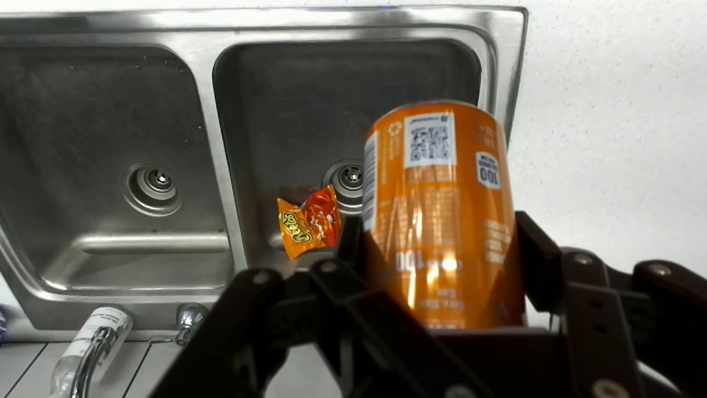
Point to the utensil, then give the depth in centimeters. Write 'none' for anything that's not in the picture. none
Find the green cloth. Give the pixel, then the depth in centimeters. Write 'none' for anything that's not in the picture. none
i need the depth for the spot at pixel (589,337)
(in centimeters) 8.3 centimeters.
